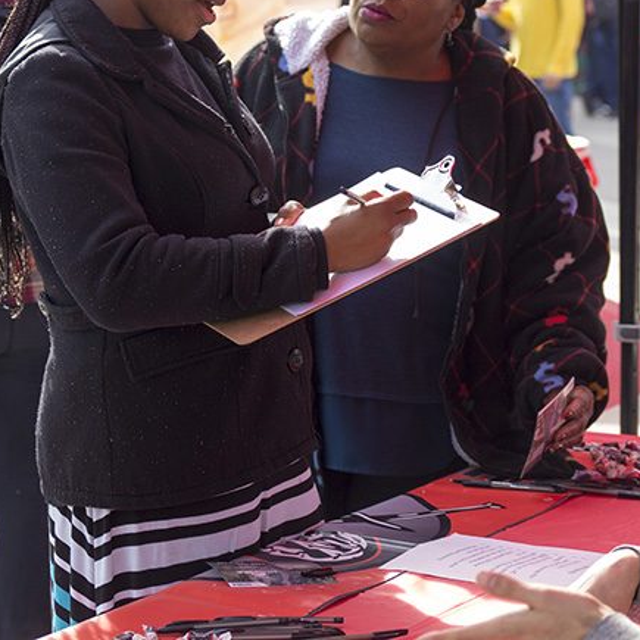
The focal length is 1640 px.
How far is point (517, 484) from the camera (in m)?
2.85
